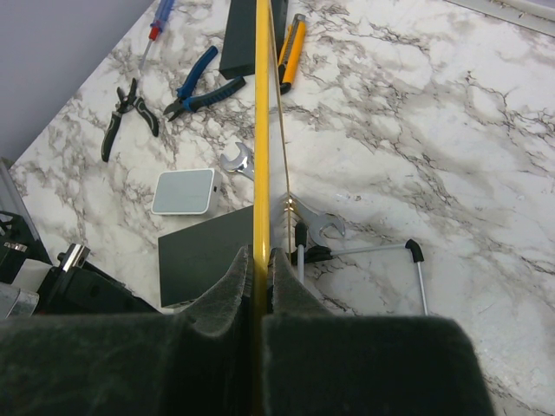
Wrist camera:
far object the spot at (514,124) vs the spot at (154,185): spot at (154,185)
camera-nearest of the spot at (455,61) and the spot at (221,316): spot at (221,316)
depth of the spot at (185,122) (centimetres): 57.4
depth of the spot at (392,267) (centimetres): 37.8
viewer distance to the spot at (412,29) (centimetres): 46.4
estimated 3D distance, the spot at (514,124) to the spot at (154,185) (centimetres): 50.4
